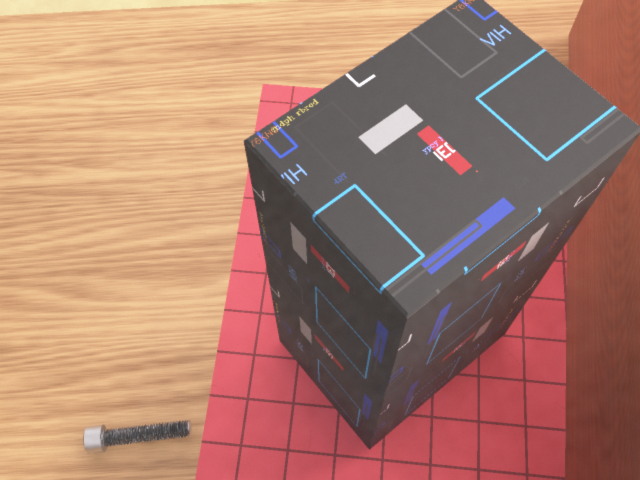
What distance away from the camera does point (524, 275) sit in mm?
252

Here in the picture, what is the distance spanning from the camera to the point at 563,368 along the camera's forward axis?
0.345 m

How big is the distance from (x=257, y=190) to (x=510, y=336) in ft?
0.611

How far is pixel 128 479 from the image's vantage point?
32.4 centimetres

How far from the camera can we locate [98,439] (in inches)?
12.60

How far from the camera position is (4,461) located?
0.328 meters

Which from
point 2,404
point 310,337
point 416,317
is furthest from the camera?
point 2,404

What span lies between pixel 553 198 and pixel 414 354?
0.064 meters

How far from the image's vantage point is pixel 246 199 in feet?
1.273

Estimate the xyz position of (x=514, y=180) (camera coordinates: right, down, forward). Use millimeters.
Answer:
(52, -16, 190)

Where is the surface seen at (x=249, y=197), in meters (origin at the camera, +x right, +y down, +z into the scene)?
(-0.038, -0.023, 0.388)

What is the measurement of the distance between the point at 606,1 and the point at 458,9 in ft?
0.611

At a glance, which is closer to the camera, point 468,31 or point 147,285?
point 468,31

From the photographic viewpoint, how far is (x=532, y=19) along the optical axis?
444mm

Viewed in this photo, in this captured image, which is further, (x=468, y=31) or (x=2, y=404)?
(x=2, y=404)

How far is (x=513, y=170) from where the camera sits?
0.192m

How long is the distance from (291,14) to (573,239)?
0.219 meters
